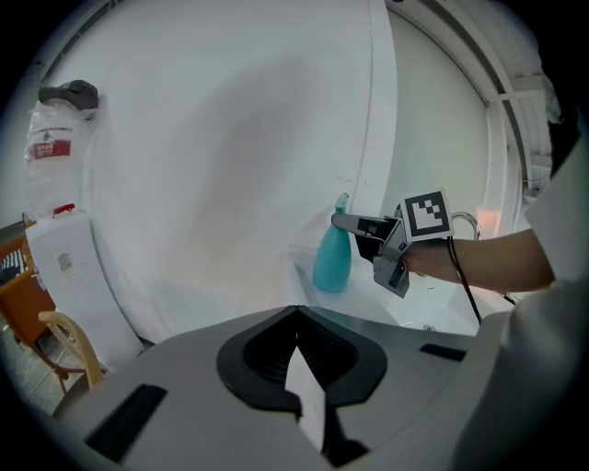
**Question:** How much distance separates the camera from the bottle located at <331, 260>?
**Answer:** 26.6 cm

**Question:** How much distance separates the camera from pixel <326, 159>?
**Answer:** 30.5 cm

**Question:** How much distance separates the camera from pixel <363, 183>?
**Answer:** 33.1 cm

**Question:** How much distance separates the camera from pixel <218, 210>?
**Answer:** 31.1 cm

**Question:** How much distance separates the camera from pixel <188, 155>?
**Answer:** 26.0 cm

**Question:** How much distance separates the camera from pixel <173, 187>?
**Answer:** 27.6 cm

